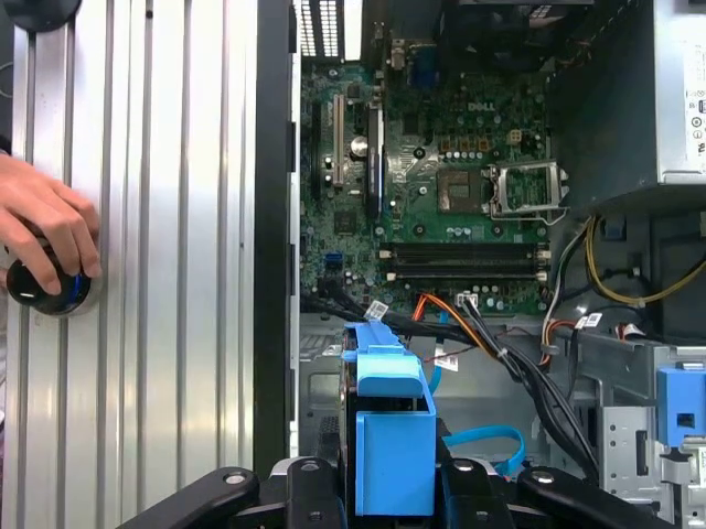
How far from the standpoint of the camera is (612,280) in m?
0.429

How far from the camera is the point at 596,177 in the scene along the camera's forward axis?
35.2 centimetres

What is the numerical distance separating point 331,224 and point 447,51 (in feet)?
0.583

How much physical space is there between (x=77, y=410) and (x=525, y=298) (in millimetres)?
455

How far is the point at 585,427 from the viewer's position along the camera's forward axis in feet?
1.360

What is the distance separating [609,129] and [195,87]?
383 millimetres

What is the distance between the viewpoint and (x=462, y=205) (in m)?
0.419

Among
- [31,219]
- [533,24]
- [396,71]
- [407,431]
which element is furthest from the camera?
[396,71]

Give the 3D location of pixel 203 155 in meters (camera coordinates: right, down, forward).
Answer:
(-0.149, -0.115, 0.443)

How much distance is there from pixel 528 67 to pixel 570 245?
0.543 ft

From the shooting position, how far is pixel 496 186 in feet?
1.368

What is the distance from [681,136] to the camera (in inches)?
11.10

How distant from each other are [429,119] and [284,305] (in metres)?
0.261

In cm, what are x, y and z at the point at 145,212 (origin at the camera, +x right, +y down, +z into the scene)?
(-20.9, -5.9, 44.3)

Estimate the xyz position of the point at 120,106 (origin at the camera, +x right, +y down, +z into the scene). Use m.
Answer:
(-0.235, -0.167, 0.444)

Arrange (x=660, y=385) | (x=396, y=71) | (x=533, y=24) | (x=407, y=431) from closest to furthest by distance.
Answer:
(x=407, y=431) < (x=660, y=385) < (x=533, y=24) < (x=396, y=71)

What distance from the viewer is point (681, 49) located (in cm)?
28.4

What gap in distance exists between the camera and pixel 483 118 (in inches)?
16.70

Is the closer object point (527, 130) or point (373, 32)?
point (373, 32)

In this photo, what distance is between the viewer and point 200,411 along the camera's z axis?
17.07 inches

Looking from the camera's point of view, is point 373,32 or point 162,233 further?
point 162,233

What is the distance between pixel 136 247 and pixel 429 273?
0.292 metres
